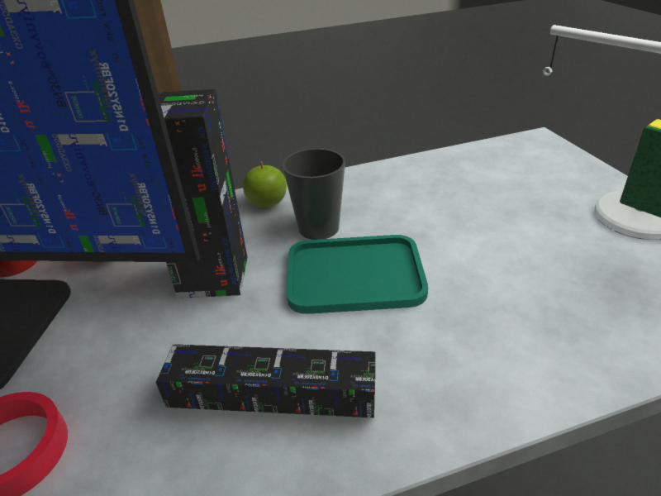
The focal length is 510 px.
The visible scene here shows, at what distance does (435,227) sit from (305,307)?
228 mm

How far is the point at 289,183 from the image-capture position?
623 mm

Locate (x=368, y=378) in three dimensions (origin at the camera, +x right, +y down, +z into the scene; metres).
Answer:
(0.033, 0.112, 0.436)

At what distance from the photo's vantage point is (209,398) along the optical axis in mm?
451

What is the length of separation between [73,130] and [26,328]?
0.27 m

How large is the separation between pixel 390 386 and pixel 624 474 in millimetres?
1122

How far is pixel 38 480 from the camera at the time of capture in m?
0.41

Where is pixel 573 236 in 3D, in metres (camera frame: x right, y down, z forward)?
(0.310, -0.015, 0.645)

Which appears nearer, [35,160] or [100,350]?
[35,160]

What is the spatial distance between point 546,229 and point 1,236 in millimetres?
615

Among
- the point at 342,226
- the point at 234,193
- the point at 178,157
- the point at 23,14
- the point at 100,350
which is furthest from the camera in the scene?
the point at 342,226

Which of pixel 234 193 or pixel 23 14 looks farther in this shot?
pixel 234 193

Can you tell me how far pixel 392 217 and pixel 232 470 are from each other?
0.40 metres

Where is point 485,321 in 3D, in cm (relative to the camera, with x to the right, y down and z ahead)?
(16.4, 7.7, 53.4)

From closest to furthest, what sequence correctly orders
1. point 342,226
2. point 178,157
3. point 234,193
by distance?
point 178,157
point 234,193
point 342,226

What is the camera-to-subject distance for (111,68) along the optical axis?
358 millimetres

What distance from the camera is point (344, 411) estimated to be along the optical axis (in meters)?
0.45

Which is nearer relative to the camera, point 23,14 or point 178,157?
point 23,14

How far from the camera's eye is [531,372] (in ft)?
1.57

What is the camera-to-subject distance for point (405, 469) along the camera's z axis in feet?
1.34

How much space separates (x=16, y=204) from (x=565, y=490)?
4.331 feet

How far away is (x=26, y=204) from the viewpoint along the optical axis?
436 mm

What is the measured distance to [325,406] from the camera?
1.453ft
